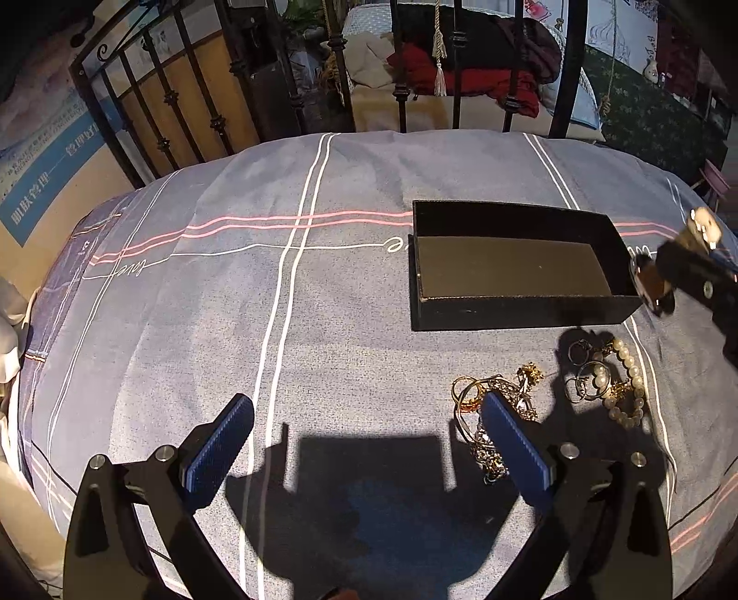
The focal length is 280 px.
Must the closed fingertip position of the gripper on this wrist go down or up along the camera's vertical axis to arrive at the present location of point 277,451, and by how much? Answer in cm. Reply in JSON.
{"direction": "down", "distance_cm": 5.5}

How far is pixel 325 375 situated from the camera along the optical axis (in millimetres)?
186

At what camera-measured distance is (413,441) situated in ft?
0.521

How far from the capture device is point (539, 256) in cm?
22.2

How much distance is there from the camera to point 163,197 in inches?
13.71

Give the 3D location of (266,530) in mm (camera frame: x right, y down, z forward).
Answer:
(-63, 136, 129)

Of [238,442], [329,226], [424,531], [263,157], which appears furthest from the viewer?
[263,157]

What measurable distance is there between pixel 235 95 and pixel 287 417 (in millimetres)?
684

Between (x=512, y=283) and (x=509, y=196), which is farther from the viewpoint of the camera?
(x=509, y=196)

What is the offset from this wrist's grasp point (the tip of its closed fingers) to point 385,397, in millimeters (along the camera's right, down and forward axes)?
(11, 20, 46)

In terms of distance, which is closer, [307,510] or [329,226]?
[307,510]

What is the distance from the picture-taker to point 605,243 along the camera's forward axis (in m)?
0.195

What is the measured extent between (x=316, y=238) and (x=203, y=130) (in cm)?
62.7

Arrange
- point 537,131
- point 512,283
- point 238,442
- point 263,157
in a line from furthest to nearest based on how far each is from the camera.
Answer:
point 537,131 → point 263,157 → point 512,283 → point 238,442

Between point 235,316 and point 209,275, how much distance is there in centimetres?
6.4

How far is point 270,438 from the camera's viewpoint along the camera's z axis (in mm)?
163

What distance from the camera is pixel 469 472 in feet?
0.473

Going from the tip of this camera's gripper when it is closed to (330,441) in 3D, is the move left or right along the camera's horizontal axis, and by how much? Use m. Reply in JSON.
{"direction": "left", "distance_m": 0.023}

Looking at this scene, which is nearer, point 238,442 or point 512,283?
point 238,442

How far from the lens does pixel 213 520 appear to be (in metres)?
0.128

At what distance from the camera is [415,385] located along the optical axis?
17.9cm

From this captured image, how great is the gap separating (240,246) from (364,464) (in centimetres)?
22.4

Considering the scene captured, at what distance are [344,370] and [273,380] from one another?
0.050 meters

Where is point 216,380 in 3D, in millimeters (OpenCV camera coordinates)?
(-113, 51, 184)

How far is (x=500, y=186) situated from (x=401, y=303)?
191 mm

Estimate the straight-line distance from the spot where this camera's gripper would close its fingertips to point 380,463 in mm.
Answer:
61

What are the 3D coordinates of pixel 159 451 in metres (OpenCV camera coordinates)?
(-0.065, 0.043, 0.062)
